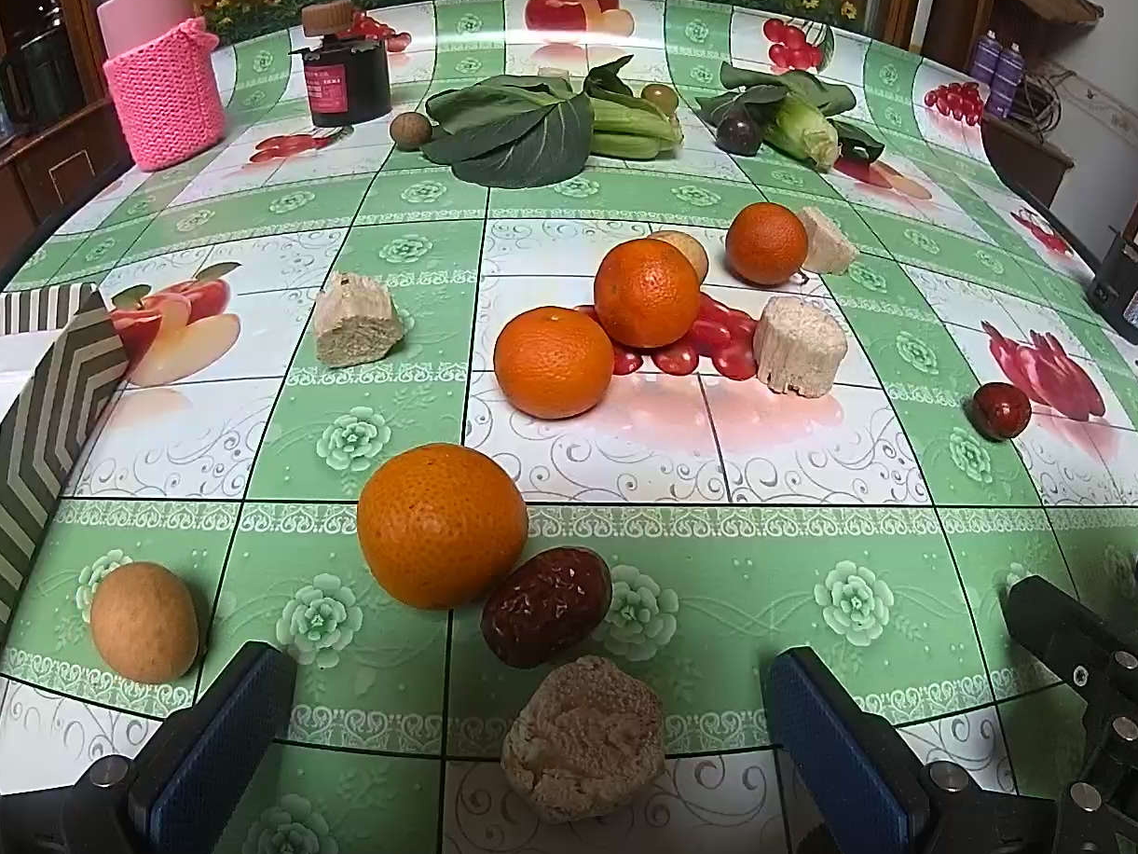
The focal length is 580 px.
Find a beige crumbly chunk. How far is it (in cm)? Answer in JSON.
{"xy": [583, 752], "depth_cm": 8.9}
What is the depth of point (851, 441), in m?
0.15
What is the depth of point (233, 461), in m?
0.15
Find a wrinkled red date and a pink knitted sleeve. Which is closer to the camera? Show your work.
Wrinkled red date: at (546, 605), depth ≈ 10.7 cm
Pink knitted sleeve: at (164, 76), depth ≈ 24.4 cm
Depths: 10.7 < 24.4
Closer to the camera: wrinkled red date
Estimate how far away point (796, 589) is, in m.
0.12
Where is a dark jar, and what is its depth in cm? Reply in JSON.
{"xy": [346, 72], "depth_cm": 27.7}
